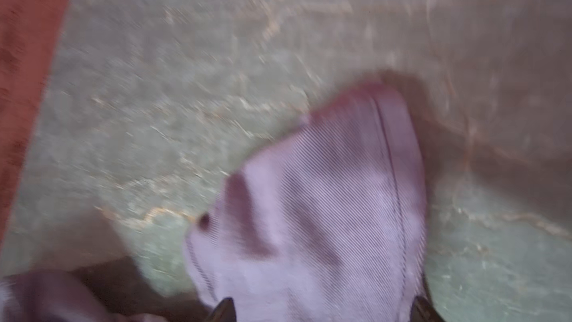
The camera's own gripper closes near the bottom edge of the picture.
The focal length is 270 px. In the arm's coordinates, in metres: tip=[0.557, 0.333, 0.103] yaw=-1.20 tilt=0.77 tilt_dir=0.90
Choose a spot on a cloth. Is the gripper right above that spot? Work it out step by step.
Cloth: at (305, 244)
Where the gripper would land: (376, 275)
Gap right in the image ≈ -0.040 m
Gap up in the image ≈ 0.017 m
Image right, in the arm's axes = (cos(yaw), sin(yaw)) = (cos(-1.20), sin(-1.20)) = (0.362, -0.932)
Image up, in the arm's axes = (-sin(yaw), cos(yaw)) = (0.932, 0.362)
Move = gap right × image right + gap up × image up = -0.040 × (0.362, -0.932) + 0.017 × (0.932, 0.362) = (0.001, 0.043) m
Target = tip + move = (0.557, 0.333) + (0.001, 0.043) = (0.558, 0.376) m
Distance to move = √(0.001² + 0.043²) = 0.043 m
Lined up (within 0.02 m)? 0.043 ≥ 0.02, so no
